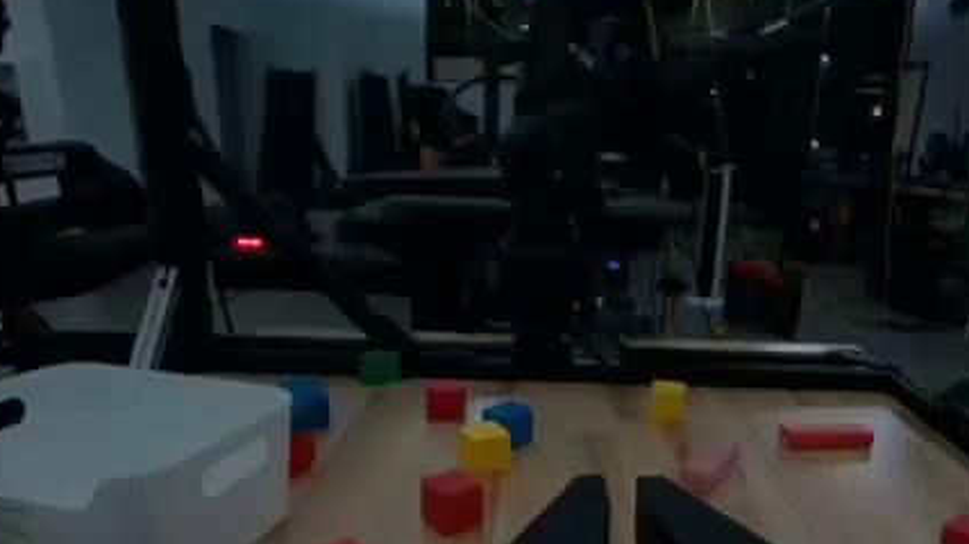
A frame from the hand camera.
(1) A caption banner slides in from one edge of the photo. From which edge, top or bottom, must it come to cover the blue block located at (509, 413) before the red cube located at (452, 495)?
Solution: Top.
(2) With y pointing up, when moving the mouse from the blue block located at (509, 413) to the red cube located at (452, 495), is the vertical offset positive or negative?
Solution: Negative.
